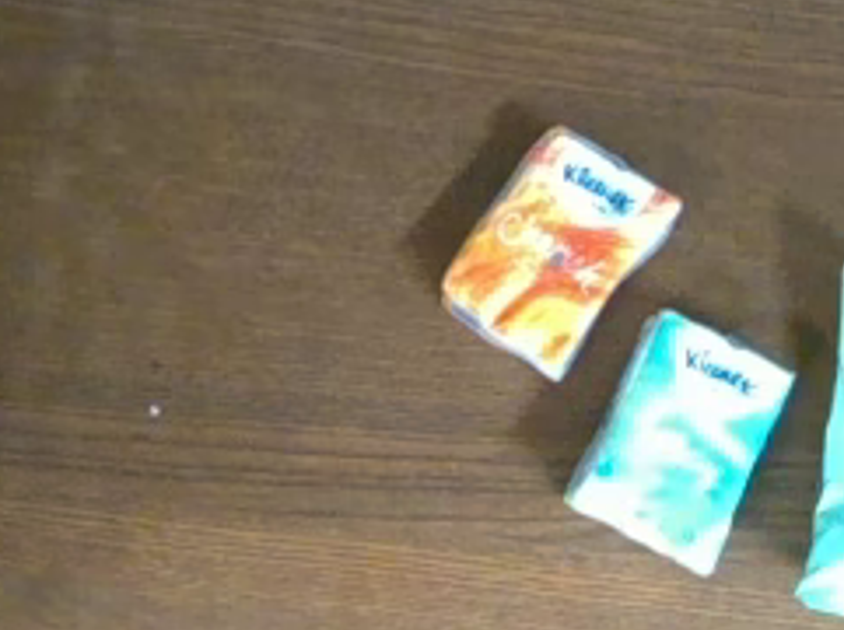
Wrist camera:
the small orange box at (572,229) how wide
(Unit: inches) 2.0
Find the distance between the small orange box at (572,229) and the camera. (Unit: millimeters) 395
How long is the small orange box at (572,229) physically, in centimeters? 7.7
